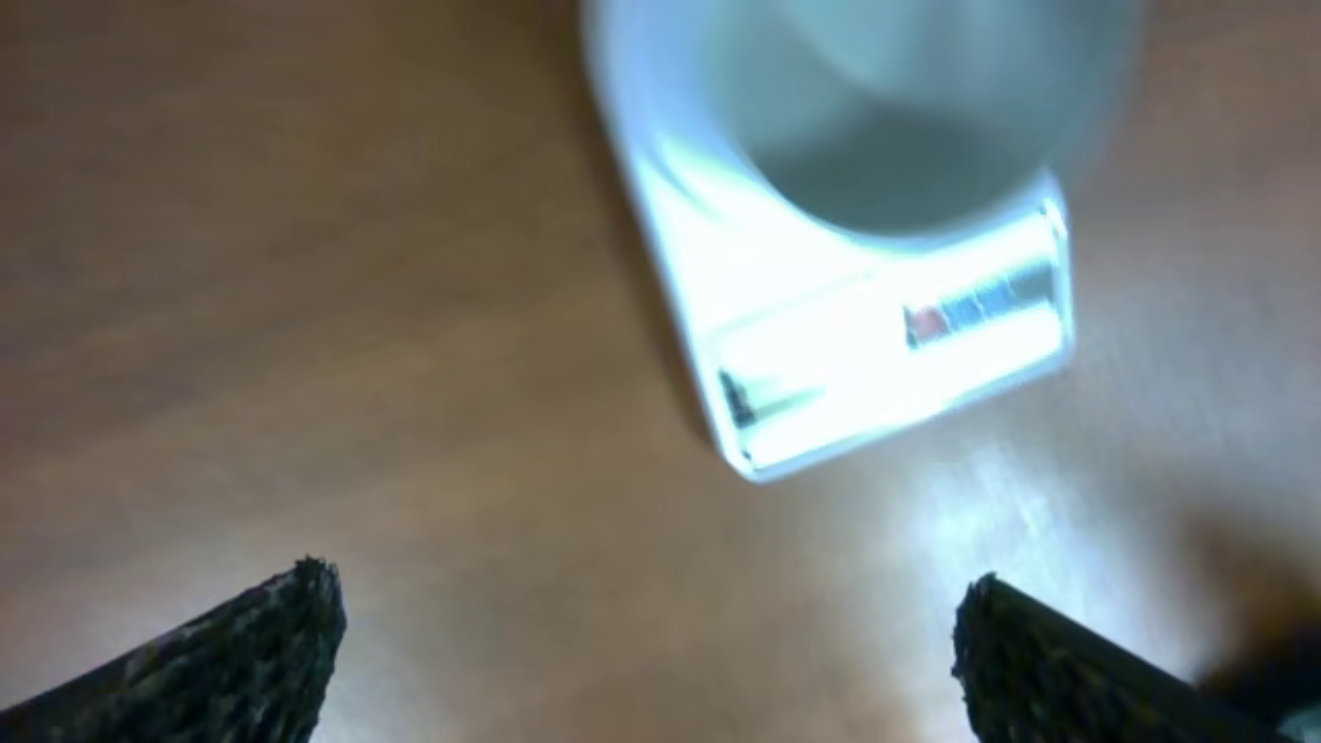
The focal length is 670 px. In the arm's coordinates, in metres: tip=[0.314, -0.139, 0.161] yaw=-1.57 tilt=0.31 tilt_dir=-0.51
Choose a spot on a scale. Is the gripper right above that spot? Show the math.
Scale: pixel (855, 329)
Going straight down, the gripper lands at: (591, 377)
Offset right in the image: about 0.099 m
Offset up in the image: about 0.020 m
Image right, in the arm's axes = (cos(yaw), sin(yaw)) = (cos(-1.57), sin(-1.57)) = (0.001, -1.000)
Image up, in the arm's axes = (-sin(yaw), cos(yaw)) = (1.000, 0.001)
Move = offset right * image right + offset up * image up = 0.099 * (0.001, -1.000) + 0.020 * (1.000, 0.001) = (0.020, -0.099) m
Goal = tip + move = (0.314, -0.139) + (0.020, -0.099) = (0.334, -0.238) m
Length of the move = sqrt(0.020^2 + (-0.099)^2) = 0.101 m
Lined up (within 0.02 m)? 0.101 >= 0.02, so no
